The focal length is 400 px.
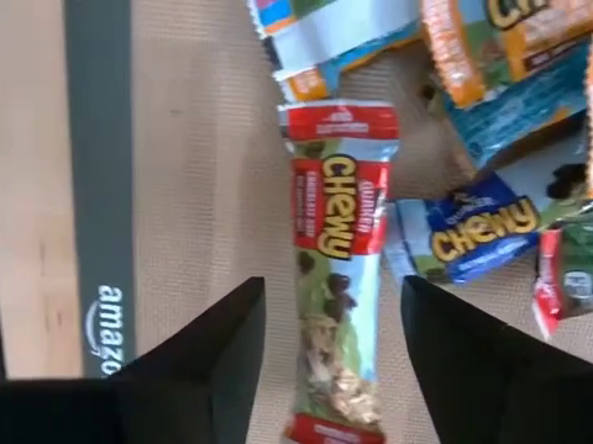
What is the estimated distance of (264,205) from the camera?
0.147 m

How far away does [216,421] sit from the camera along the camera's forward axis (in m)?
0.062

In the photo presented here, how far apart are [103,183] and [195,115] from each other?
0.043 meters

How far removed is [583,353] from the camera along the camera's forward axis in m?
0.154

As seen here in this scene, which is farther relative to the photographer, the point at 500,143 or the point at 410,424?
the point at 410,424

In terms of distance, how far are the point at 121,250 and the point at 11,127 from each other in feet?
0.191

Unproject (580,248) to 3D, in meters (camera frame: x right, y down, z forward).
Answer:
(0.089, 0.008, 0.126)

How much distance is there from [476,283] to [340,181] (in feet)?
0.231

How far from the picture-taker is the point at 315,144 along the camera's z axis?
0.125 meters

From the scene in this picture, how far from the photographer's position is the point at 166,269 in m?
0.154

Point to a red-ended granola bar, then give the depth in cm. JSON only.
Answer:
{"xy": [332, 265], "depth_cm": 12.7}

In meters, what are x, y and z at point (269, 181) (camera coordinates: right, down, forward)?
(-0.010, -0.014, 0.145)

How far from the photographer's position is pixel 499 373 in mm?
62

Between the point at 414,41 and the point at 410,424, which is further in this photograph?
the point at 410,424

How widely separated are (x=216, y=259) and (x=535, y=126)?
0.113 metres

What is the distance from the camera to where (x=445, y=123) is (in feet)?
0.408

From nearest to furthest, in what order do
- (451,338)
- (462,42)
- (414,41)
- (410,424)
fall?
(451,338) → (462,42) → (414,41) → (410,424)

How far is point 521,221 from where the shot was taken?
0.402 feet
